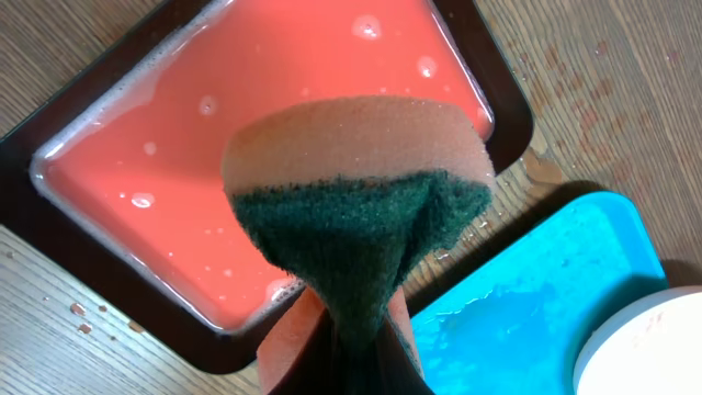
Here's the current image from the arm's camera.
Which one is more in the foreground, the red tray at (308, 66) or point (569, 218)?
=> The red tray at (308, 66), it seems.
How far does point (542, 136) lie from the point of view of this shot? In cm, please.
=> Roughly 27.0 cm from the viewpoint.
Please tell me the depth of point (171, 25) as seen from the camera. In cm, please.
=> Roughly 18.9 cm from the viewpoint.
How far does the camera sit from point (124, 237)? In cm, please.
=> The depth is 23.1 cm.
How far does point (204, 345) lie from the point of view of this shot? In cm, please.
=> Close to 24.8 cm.
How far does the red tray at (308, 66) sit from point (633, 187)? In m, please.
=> Estimated: 0.285 m.
